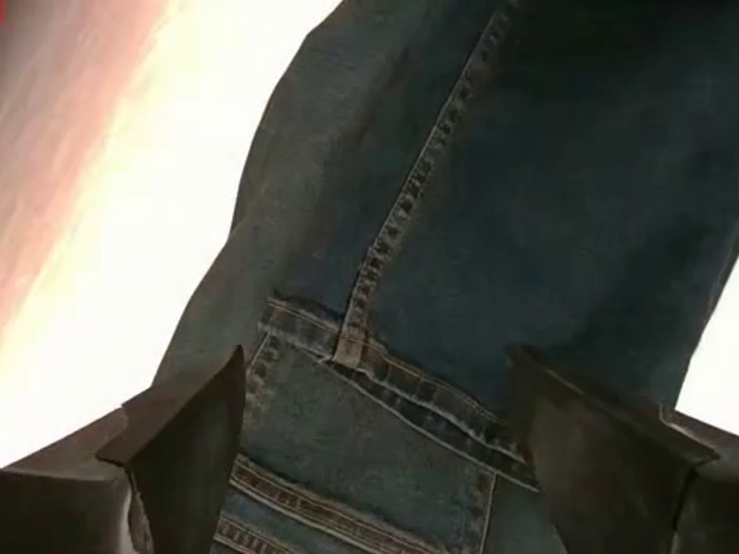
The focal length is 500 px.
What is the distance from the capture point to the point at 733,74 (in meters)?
0.303

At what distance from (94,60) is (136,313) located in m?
0.159

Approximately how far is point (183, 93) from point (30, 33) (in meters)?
0.106

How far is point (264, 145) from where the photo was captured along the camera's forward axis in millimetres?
261

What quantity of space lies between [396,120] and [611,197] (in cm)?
12.5

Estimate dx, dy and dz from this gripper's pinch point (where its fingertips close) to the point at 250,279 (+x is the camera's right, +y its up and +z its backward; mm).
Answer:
(-61, 19, -138)

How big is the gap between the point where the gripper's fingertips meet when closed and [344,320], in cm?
13.9

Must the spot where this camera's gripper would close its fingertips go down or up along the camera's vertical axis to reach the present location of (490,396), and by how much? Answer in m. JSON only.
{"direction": "down", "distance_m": 0.041}

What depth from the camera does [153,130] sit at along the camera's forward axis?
0.292m

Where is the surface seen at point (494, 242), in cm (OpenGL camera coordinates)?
(6.6, 1.8, -27.1)

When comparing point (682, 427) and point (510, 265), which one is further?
point (510, 265)

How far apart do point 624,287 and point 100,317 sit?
294 millimetres

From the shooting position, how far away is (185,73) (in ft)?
0.975

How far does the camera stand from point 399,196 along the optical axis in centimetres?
26.1

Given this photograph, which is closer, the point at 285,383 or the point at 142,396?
the point at 142,396

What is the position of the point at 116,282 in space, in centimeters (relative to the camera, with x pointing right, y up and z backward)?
(-14.9, -0.3, -28.0)

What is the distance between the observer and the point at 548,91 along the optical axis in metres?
0.289

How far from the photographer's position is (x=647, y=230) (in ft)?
0.930

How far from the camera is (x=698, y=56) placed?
30.2 cm

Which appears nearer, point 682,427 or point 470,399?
point 682,427

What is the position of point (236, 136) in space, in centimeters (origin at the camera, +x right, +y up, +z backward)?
(-8.1, 8.5, -29.5)

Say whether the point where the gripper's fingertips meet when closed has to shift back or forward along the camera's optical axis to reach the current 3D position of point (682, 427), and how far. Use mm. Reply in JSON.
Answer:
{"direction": "back", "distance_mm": 39}

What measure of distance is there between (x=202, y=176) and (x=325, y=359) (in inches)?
5.34

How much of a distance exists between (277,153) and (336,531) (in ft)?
0.618

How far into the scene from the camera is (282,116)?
0.261 meters
